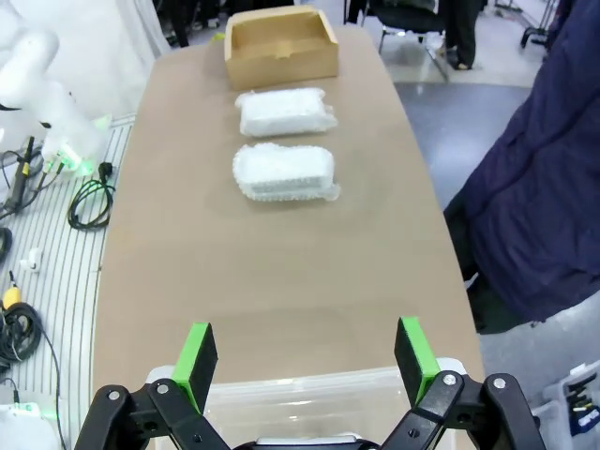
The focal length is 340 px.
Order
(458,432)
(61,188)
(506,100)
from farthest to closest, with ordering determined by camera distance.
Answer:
(506,100), (61,188), (458,432)

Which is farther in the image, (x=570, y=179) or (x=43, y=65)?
(x=43, y=65)

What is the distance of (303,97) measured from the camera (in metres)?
0.613

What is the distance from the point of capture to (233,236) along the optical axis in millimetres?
545

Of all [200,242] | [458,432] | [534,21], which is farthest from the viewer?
[534,21]

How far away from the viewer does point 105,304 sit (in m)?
0.502

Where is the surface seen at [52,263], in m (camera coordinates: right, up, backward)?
(-0.628, -0.081, -0.699)

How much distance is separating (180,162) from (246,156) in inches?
7.53

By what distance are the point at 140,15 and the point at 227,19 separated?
1205 mm

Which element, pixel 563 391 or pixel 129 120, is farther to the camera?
pixel 563 391

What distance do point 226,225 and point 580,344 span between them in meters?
1.727

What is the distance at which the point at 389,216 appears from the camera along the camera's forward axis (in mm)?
544

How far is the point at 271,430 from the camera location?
1.330 ft

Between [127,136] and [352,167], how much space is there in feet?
2.224

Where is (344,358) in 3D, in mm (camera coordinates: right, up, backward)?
(60, -174, -444)

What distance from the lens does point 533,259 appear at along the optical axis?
0.463 m

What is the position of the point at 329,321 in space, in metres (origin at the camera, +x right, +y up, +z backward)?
(0.041, -0.126, -0.470)

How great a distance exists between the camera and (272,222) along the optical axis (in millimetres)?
553

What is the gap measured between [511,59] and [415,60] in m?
0.979

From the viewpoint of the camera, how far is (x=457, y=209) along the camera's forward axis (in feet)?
2.288

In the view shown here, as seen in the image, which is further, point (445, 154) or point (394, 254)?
point (445, 154)

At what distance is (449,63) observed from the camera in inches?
85.81

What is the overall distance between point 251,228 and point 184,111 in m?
0.358
